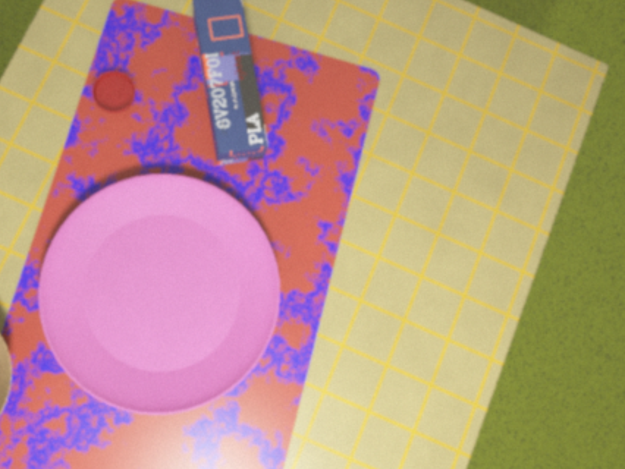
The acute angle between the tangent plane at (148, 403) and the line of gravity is 55°.
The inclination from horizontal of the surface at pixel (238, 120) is 0°.
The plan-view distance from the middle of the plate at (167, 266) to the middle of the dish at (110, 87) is 24 cm.
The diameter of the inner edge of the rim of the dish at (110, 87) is 5 cm.
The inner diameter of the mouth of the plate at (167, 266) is 26 cm.
